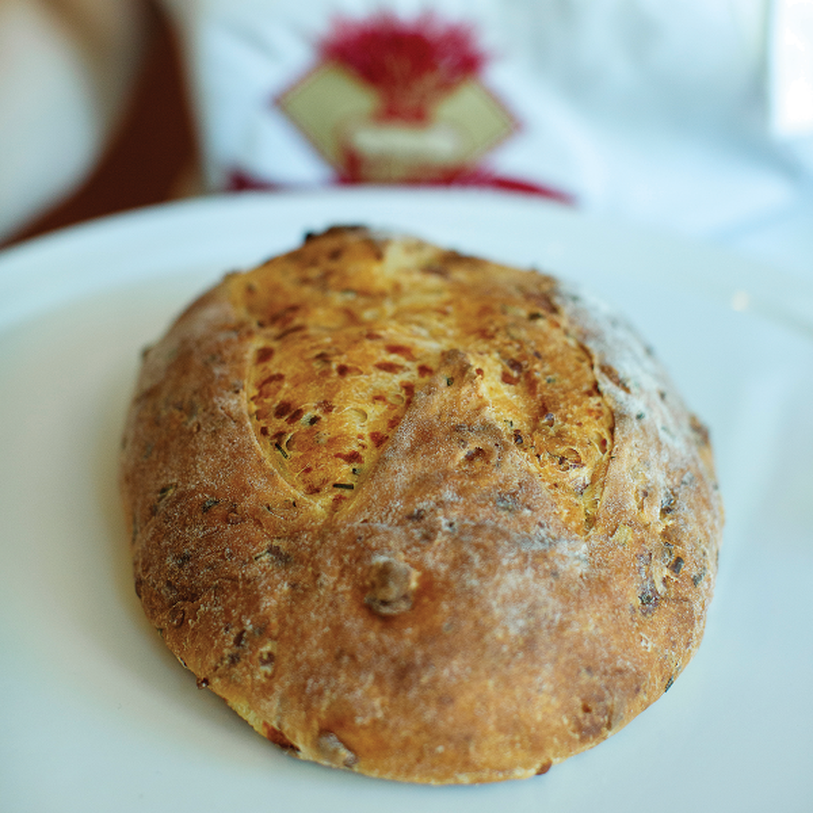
1. What's the range from the camera to the embroidered emblem at (397, 102)?
~56.0 centimeters
2. I'd like the distance from the camera to the golden brown crust at (419, 510).
~32.7 centimeters
3. what is distance of the point at (75, 496) to the camera
~38.7 centimeters
4. what depth is the point at (408, 12) at
~54.3 centimeters
